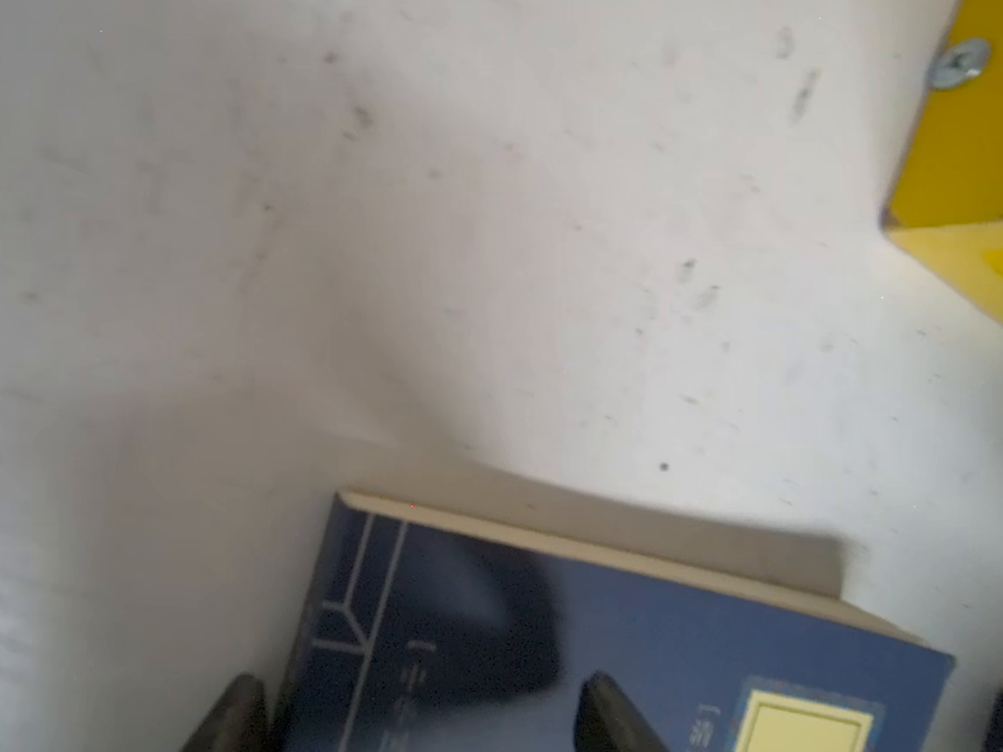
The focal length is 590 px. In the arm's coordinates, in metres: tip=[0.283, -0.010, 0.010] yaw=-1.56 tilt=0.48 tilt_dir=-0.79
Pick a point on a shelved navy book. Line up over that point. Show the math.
Shelved navy book: pixel (460, 626)
Where the gripper would land: (414, 709)
Offset right in the picture ≈ 0.005 m
Offset up in the picture ≈ 0.015 m
Picture right, in the arm's axes = (cos(yaw), sin(yaw)) = (cos(-1.56), sin(-1.56)) = (0.011, -1.000)
Picture up, in the arm's axes = (-sin(yaw), cos(yaw)) = (1.000, 0.011)
Move = offset right × picture right + offset up × picture up = 0.005 × (0.011, -1.000) + 0.015 × (1.000, 0.011) = (0.015, -0.005) m
Goal = tip + move = (0.283, -0.010) + (0.015, -0.005) = (0.298, -0.015) m
Length of the move = √(0.015² + (-0.005)²) = 0.016 m
Lined up already (within 0.02 m)? 0.016 < 0.02, so yes
